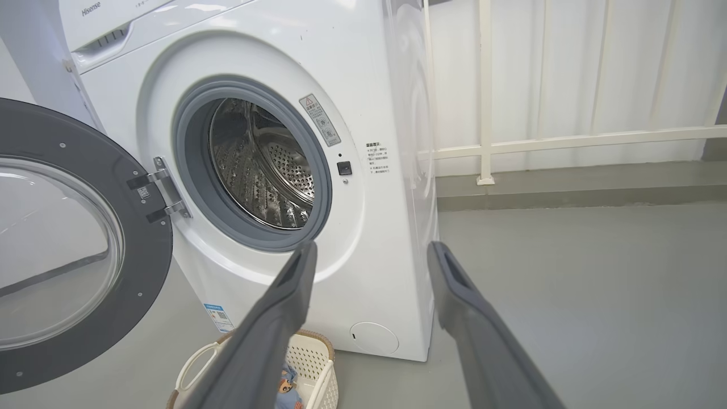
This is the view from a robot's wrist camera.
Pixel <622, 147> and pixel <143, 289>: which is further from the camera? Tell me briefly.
Ranking pixel <622, 147> and pixel <143, 289> by depth, the farther comes out as pixel <622, 147>.

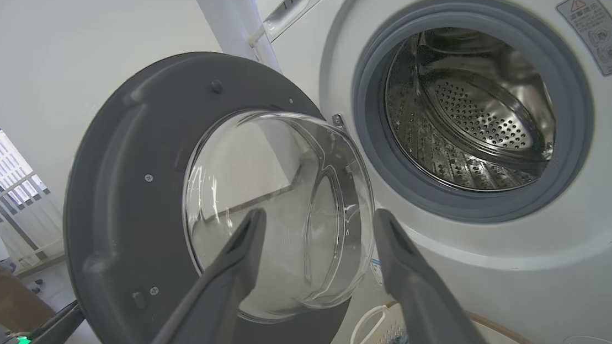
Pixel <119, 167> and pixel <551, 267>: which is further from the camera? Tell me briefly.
Ranking pixel <119, 167> and pixel <551, 267> by depth, the farther comes out as pixel <551, 267>.

